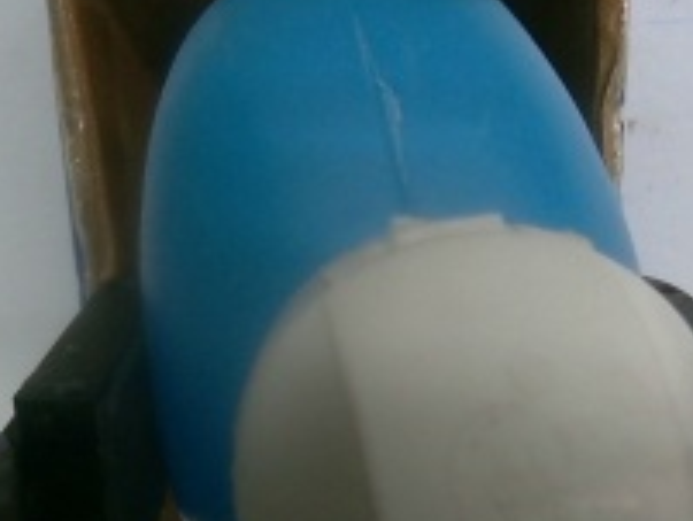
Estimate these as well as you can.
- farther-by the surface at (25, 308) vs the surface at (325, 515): 24cm
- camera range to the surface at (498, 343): 6cm
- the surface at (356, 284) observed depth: 7cm
